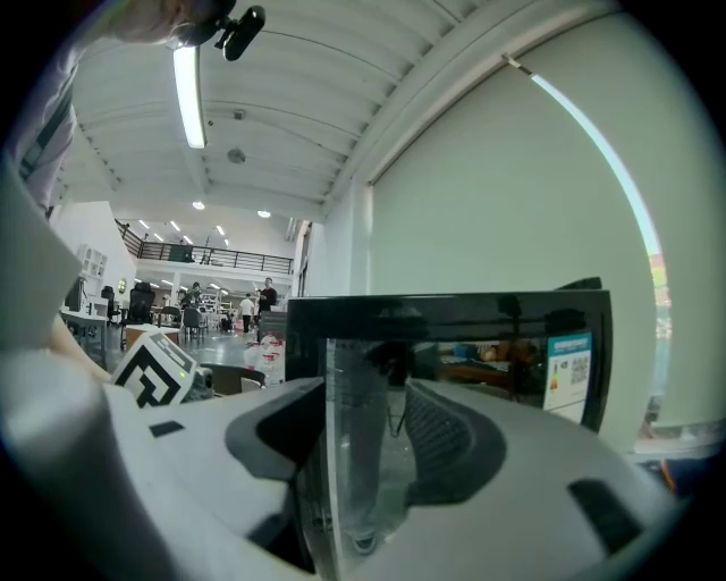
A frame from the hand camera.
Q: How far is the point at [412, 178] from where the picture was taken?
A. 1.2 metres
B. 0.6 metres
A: A
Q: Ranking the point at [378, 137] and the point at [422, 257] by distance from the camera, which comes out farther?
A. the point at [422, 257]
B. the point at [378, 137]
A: B
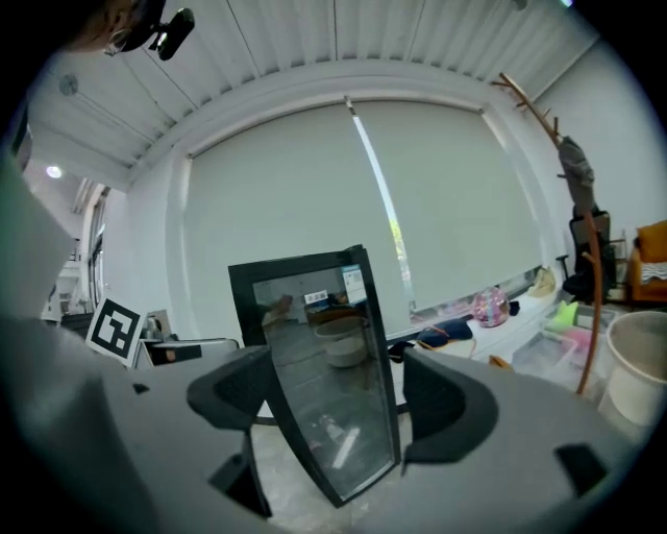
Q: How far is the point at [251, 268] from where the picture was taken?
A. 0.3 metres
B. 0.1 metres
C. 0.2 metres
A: A
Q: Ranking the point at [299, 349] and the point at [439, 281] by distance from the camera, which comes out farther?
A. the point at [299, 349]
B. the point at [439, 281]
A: B
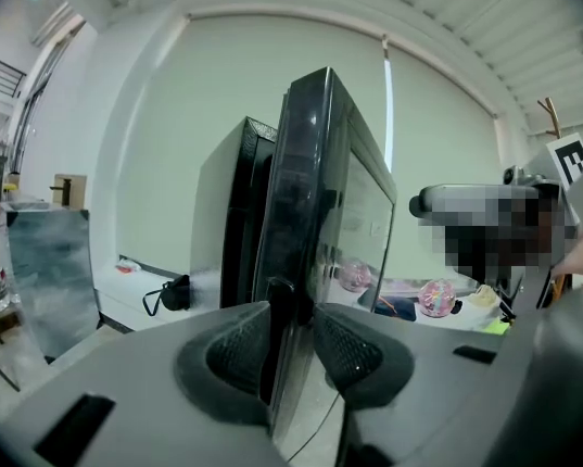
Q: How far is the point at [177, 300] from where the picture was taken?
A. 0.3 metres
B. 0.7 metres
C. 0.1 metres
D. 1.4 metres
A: B
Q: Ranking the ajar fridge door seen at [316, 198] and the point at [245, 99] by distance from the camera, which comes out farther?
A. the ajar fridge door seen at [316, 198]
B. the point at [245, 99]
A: B
